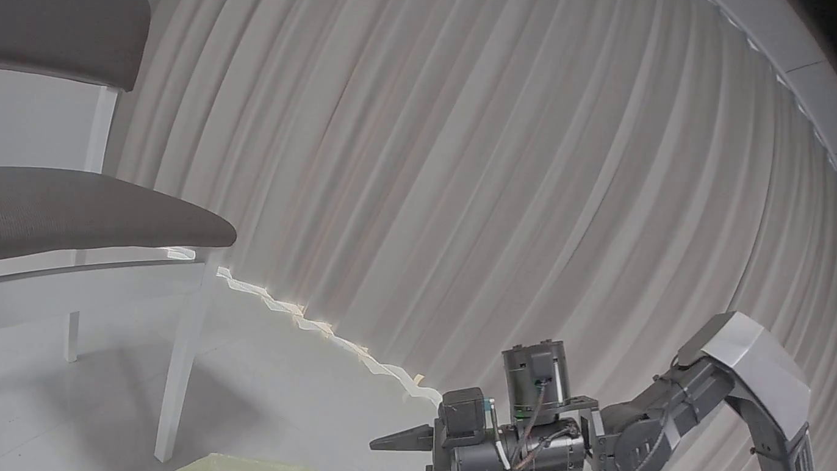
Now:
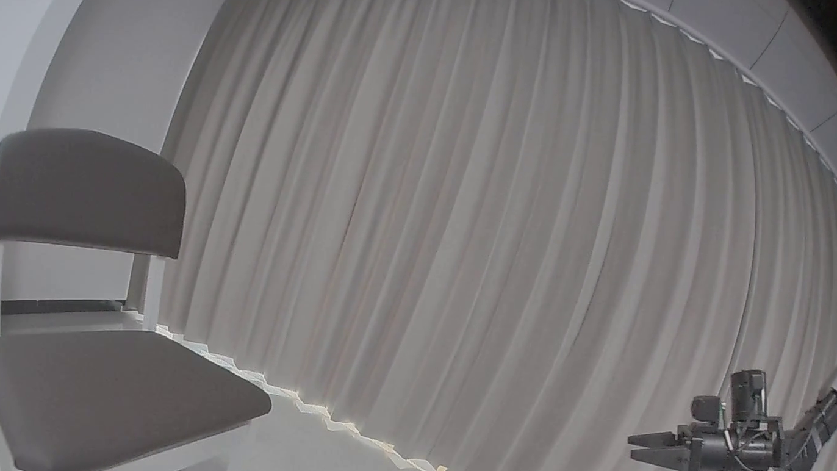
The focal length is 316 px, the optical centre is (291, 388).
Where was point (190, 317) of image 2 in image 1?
hidden
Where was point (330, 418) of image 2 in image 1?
[302, 316]
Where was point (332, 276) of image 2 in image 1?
[314, 161]
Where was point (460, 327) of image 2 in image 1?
[451, 227]
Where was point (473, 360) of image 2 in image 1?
[461, 265]
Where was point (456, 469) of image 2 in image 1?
[433, 379]
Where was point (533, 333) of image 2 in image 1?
[528, 245]
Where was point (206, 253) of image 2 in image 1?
[173, 134]
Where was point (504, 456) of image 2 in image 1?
[484, 370]
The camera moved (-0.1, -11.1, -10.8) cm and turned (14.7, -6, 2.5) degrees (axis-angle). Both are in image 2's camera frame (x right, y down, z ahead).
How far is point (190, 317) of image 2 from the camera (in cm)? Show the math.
In image 1: hidden, so can't triangulate
Depth ≈ 192.6 cm
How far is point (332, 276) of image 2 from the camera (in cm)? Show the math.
In image 1: (314, 161)
Lens distortion: too large to triangulate
Depth ≈ 151.8 cm
